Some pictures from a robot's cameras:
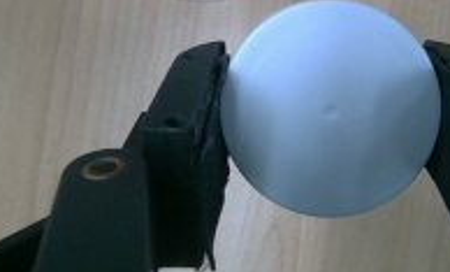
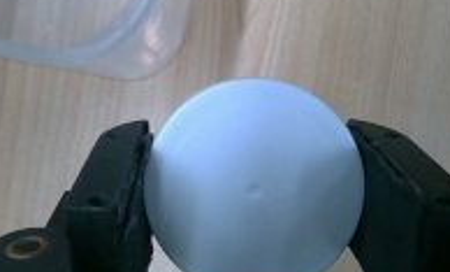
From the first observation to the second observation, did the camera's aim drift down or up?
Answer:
up
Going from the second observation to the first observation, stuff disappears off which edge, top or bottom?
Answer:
top
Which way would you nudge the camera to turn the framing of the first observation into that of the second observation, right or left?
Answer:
right
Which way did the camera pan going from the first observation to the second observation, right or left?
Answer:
right
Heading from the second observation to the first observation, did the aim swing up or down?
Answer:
down
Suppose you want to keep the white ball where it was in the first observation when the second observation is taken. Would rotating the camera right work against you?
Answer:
yes
